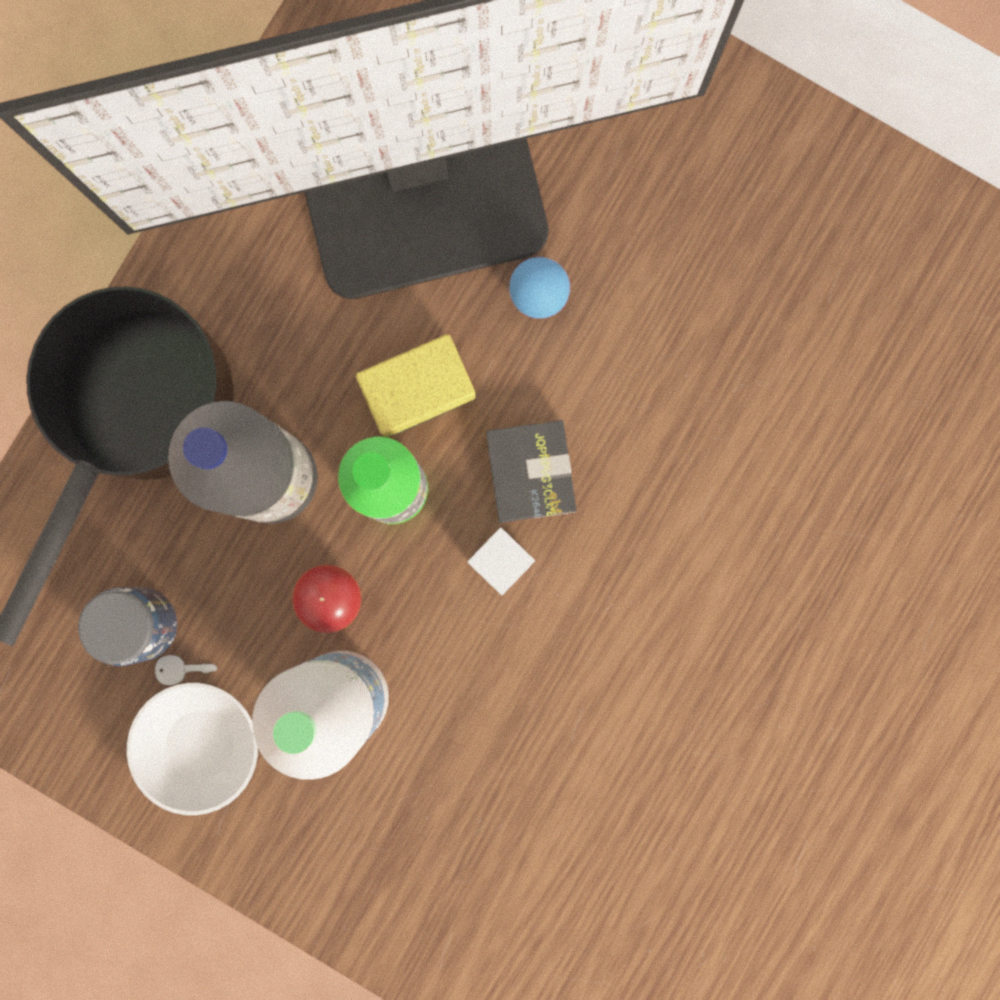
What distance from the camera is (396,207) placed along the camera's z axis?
135.5 cm

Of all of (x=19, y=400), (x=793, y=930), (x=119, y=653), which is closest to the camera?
(x=119, y=653)

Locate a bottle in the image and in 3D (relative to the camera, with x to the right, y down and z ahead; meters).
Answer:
(241, 464), at (-0.197, -0.027, 1.079)

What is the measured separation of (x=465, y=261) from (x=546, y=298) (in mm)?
97

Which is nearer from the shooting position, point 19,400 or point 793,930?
point 793,930

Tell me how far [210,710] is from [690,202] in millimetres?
668

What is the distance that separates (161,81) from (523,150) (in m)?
0.490

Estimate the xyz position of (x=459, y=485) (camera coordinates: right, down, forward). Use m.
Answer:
(-0.039, -0.014, 1.351)

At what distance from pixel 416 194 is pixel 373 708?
1.634 ft

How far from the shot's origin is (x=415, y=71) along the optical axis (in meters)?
1.032

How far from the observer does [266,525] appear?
1.349 meters

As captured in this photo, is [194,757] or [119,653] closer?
[119,653]

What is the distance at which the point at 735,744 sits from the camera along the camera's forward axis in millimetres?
1337

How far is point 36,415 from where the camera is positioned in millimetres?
1261

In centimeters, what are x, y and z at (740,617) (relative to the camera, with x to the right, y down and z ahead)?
(22.8, 11.2, 134.3)

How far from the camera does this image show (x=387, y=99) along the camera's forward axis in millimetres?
1075

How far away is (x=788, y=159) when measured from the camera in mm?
1367

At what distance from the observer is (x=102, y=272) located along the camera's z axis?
2.294 m
